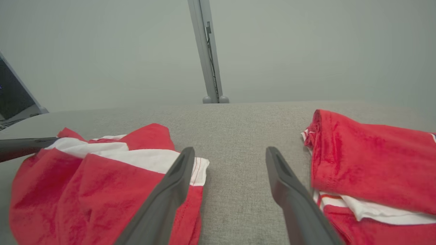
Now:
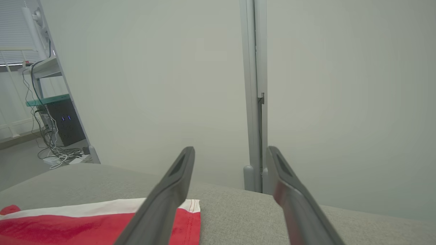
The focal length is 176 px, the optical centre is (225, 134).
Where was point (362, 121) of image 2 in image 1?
[290, 41]
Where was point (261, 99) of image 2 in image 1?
[208, 28]
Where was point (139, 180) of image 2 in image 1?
[109, 109]
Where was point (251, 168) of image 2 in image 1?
[208, 98]
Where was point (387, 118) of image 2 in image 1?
[308, 36]
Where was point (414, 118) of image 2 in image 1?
[327, 34]
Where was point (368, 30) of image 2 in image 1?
out of view
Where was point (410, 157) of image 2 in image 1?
[325, 67]
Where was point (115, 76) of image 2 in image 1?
[47, 21]
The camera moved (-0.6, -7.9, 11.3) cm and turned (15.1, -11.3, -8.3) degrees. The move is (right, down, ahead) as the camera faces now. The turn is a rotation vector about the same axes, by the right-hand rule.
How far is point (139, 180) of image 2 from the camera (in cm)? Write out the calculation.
Same point in image 1: (109, 109)
Lens distortion: small
Without the rotation = (109, 109) rotated by (-15.1, 11.3, 8.3) degrees = (156, 143)
Parallax in y = 143 - 180 = -37 px
Pixels from centre = 143 - 134 = 9 px
Depth = (focal length * move down - pixels from centre * move ahead) / parallax = (176 * (-7.9) - 9 * 11.3) / (-37) = (-1390.4 - 101.7) / (-37) = -1492.1 / (-37) = 40.3 cm
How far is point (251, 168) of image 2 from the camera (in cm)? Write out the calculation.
Same point in image 1: (208, 98)
Lens distortion: small
Without the rotation = (208, 98) rotated by (-15.1, 11.3, 8.3) degrees = (245, 145)
Parallax in y = 145 - 168 = -23 px
Pixels from centre = 145 - 134 = 11 px
Depth = (focal length * move down - pixels from centre * move ahead) / parallax = (176 * (-7.9) - 11 * 11.3) / (-23) = (-1390.4 - 124.3) / (-23) = -1514.7 / (-23) = 65.9 cm
